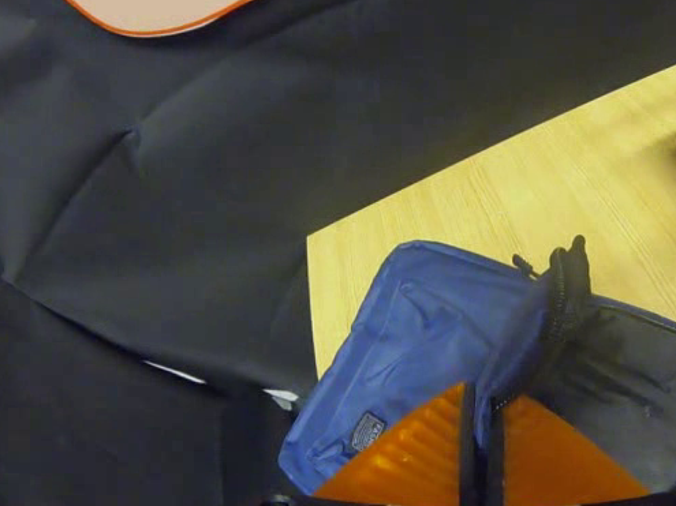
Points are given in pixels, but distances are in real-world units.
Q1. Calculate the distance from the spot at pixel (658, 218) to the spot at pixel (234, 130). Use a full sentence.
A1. The direct distance between the spot at pixel (658, 218) and the spot at pixel (234, 130) works out to 532 millimeters.

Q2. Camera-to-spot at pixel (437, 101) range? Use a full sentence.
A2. Measured from the camera, the spot at pixel (437, 101) is 505 millimeters away.

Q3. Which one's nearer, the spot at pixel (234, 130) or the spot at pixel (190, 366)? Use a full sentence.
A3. Of the two, the spot at pixel (234, 130) and the spot at pixel (190, 366), the one nearest the camera is the spot at pixel (234, 130).

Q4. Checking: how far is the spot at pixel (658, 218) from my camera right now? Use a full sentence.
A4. The camera is separated from the spot at pixel (658, 218) by 399 millimeters.

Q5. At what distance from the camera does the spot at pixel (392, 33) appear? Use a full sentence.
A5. From where the picture was taken, the spot at pixel (392, 33) is about 410 millimeters away.

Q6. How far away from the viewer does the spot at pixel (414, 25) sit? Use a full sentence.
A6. From where the picture was taken, the spot at pixel (414, 25) is about 399 millimeters away.

